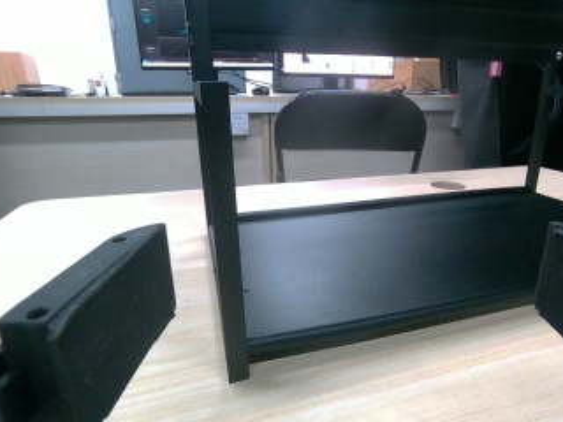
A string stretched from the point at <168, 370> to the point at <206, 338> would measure 3.1cm.
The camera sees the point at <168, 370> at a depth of 20.9cm.
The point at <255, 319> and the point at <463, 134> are 158.8cm apart.
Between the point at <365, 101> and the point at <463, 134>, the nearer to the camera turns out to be the point at <365, 101>.
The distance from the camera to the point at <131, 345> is 8.0cm.
